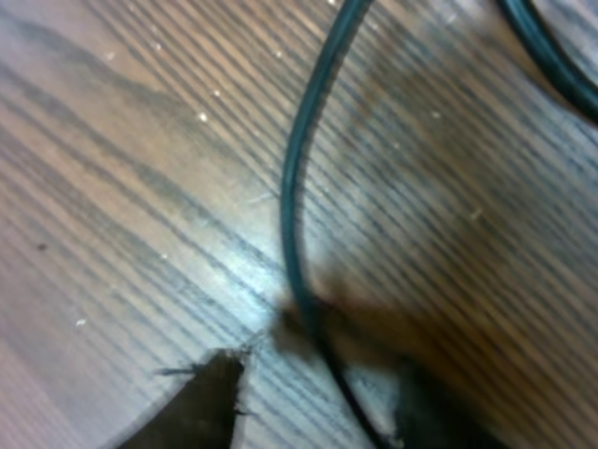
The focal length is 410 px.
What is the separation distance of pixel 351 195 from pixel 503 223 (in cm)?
3.3

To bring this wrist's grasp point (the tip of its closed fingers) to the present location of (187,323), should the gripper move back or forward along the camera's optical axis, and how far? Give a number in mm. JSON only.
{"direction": "forward", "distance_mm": 25}

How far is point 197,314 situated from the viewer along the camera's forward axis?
11.8 centimetres

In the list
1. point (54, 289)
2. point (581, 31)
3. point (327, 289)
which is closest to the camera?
point (581, 31)

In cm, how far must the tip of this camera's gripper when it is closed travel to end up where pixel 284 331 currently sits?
1.7

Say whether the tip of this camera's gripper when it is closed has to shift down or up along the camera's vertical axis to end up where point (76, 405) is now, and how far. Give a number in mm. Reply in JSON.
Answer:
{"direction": "down", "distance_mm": 30}

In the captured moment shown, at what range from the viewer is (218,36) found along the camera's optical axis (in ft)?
0.318

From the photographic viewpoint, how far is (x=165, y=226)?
0.379 feet

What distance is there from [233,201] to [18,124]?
0.257ft

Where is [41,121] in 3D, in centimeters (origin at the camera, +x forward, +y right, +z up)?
(12.5, -7.7, 3.1)

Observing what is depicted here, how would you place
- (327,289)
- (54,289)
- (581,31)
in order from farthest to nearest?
(54,289) → (327,289) → (581,31)

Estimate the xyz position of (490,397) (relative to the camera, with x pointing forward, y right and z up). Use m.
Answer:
(0.090, 0.044, -0.040)

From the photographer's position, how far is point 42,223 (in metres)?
0.135

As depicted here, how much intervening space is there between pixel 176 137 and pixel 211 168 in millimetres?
13

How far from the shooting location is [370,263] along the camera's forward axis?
0.094 meters

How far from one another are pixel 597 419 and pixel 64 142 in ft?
0.506

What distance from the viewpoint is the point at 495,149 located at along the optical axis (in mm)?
79

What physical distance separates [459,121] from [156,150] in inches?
3.04

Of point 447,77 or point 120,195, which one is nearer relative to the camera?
point 447,77

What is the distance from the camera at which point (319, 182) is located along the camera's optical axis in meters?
0.095

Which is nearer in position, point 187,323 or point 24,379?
point 187,323

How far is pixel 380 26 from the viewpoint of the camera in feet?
0.270

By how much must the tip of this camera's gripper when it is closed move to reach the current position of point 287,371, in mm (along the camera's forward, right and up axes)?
(15, -9, -5)

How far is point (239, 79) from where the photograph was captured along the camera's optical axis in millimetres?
97

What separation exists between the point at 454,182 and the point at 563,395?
5.2 cm

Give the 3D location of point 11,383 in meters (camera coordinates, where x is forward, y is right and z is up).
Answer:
(0.160, -0.109, -0.060)

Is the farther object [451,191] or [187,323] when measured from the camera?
[187,323]
